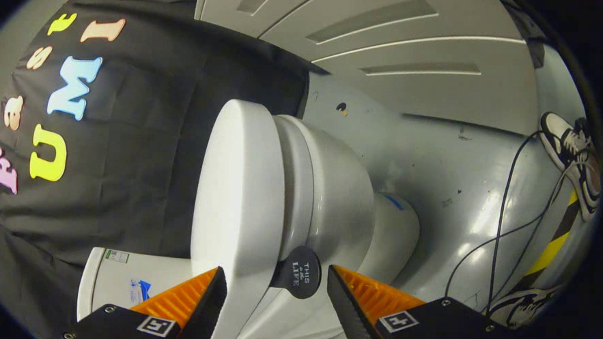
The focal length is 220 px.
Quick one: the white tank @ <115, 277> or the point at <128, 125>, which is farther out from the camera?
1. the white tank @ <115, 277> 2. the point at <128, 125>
2
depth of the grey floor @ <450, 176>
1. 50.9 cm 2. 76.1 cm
1
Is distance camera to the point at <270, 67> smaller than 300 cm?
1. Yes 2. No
1
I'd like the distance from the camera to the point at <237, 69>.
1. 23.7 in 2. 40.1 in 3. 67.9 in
2
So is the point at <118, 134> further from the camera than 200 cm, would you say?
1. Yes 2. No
2
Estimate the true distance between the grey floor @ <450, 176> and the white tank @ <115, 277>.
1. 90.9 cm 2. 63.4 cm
1
